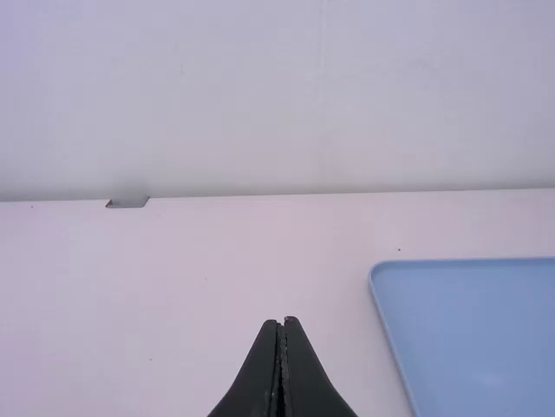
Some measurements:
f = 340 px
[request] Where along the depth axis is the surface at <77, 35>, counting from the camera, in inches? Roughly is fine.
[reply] 19
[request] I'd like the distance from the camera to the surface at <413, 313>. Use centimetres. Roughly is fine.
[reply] 35
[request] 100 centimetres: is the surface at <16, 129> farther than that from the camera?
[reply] no
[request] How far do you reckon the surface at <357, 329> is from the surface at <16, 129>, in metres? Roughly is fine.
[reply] 0.59
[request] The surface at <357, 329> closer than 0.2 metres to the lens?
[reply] no
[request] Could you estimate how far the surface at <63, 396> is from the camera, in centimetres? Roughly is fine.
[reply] 28
